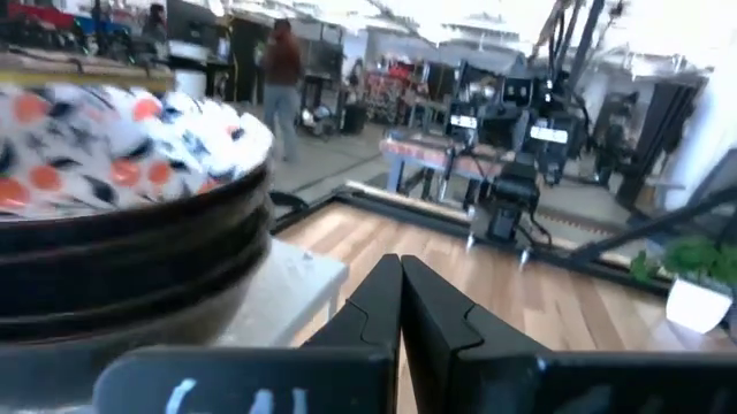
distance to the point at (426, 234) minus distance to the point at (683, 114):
-96.7 inches
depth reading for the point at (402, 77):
172.4 inches
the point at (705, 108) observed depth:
121.1 inches
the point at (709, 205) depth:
24.6 inches
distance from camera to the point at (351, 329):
2.5 inches
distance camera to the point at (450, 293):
3.1 inches
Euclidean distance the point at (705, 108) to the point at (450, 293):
164.2 inches
